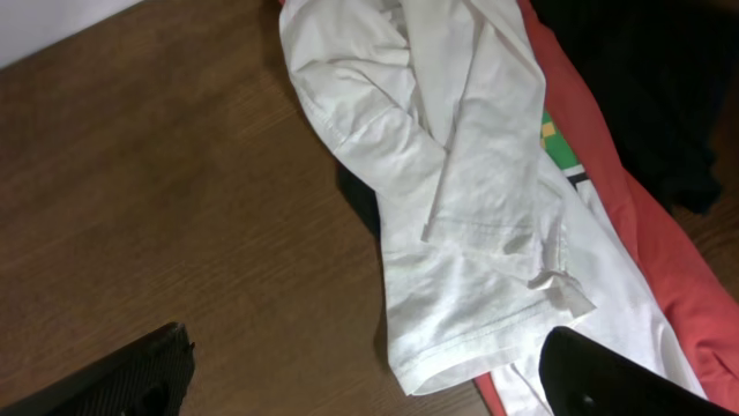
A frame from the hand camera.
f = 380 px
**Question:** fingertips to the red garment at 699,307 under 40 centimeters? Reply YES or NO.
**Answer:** YES

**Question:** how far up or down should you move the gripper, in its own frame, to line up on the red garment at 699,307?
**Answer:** down: 10.4 centimeters

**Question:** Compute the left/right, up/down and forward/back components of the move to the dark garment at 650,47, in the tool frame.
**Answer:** right: 23.2 centimeters; up: 6.3 centimeters; forward: 26.1 centimeters

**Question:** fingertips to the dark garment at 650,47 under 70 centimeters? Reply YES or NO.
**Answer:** YES

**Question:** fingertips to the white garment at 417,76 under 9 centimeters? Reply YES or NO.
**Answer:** NO

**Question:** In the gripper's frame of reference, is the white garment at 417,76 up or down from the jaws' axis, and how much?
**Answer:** up: 4.4 centimeters

